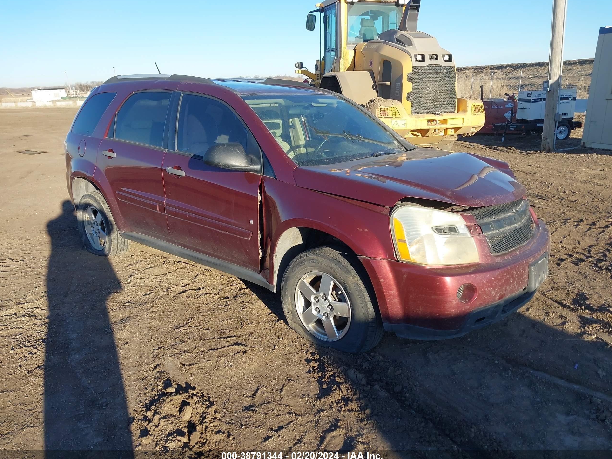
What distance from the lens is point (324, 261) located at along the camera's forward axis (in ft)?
10.6

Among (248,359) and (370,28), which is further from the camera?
(370,28)

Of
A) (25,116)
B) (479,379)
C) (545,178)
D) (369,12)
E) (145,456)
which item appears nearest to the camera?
(145,456)

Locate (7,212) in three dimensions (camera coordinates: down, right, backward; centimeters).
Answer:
(-28, -480, -753)

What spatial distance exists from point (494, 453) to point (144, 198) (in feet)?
11.7

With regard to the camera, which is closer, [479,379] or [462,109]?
[479,379]

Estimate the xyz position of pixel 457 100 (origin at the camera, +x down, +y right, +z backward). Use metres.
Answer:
(-2.83, 3.31, -10.26)

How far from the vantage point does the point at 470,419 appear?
2730 mm

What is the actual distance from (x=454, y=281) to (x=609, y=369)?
1.32 metres

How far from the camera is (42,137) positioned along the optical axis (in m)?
18.6

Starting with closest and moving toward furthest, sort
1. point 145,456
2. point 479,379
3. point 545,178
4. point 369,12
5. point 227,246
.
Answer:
1. point 145,456
2. point 479,379
3. point 227,246
4. point 545,178
5. point 369,12

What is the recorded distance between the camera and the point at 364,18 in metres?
11.1

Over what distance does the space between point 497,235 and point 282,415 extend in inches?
71.2

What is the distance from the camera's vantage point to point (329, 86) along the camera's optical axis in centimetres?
1047

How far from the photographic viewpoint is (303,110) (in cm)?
415

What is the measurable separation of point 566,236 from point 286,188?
13.3 feet

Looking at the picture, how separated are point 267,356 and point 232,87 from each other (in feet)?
7.64

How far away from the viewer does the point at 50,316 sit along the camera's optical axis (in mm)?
4051

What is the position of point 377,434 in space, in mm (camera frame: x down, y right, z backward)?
(1154, 401, -2630)

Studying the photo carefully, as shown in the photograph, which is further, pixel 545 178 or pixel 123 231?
pixel 545 178

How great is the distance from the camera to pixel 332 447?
2555 mm

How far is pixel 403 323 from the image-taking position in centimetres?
302

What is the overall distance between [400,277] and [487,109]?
15049 mm
